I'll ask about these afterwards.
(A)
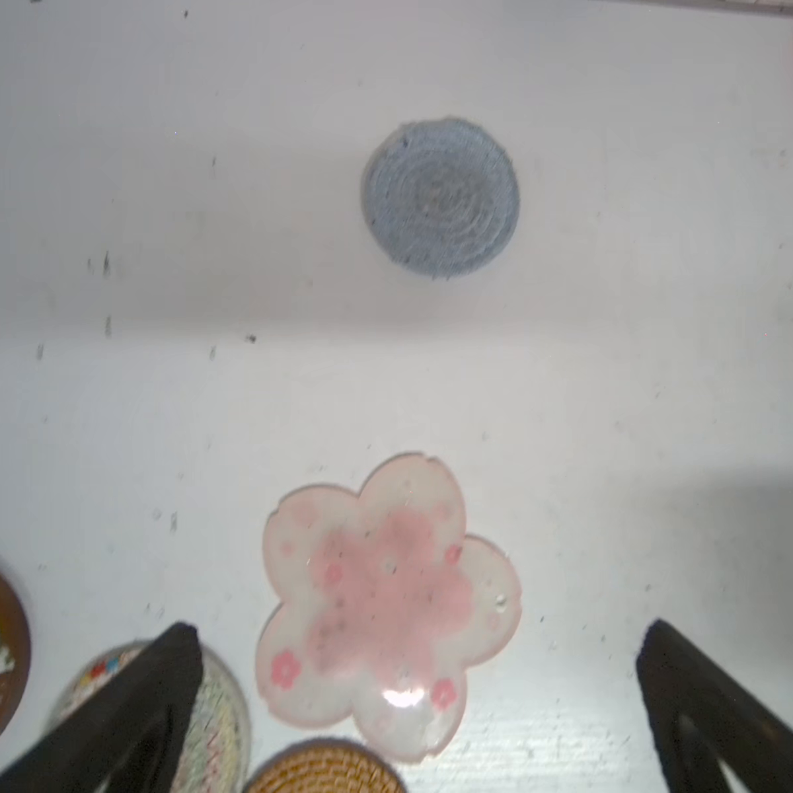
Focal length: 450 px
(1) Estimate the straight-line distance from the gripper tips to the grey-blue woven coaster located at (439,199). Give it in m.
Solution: approximately 0.267 m
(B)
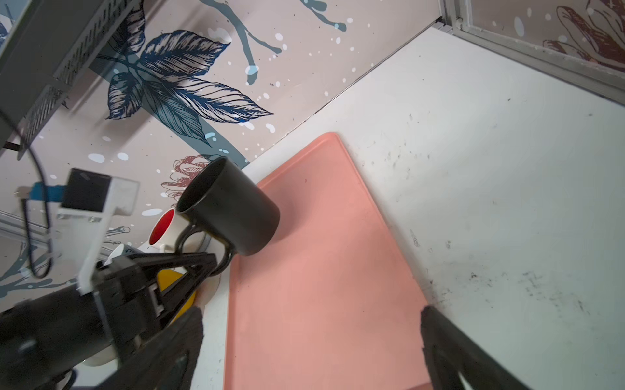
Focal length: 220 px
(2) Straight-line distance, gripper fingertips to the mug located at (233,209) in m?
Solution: approximately 0.180 m
